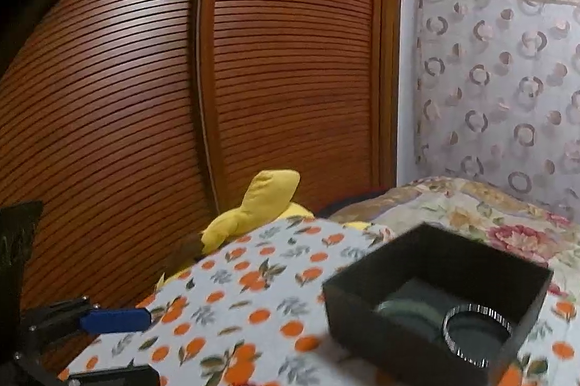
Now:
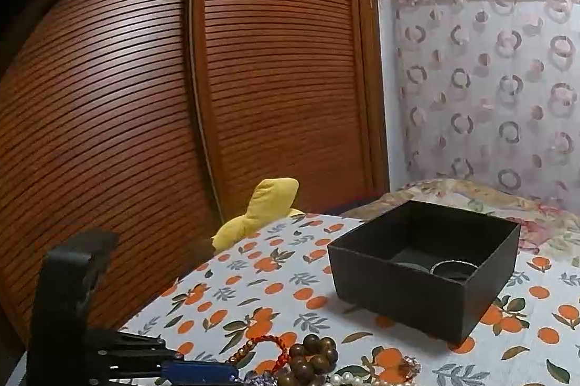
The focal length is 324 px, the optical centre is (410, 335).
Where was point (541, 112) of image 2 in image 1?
[560, 117]
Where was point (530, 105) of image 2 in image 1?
[548, 109]
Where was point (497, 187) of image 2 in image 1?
[507, 190]
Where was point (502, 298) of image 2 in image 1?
[522, 357]
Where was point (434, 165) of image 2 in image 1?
[443, 160]
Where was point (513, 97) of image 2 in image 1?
[531, 99]
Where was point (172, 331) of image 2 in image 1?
[146, 356]
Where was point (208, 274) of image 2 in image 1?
[189, 285]
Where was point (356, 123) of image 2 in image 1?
[367, 113]
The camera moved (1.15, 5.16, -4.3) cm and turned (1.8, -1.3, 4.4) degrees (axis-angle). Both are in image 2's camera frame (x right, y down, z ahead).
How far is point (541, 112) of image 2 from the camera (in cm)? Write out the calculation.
In image 1: (560, 117)
Lens distortion: too large to triangulate
Estimated depth ~ 147.2 cm
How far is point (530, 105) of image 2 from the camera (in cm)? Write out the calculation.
In image 1: (548, 109)
Lens distortion: too large to triangulate
Estimated depth ~ 148.0 cm
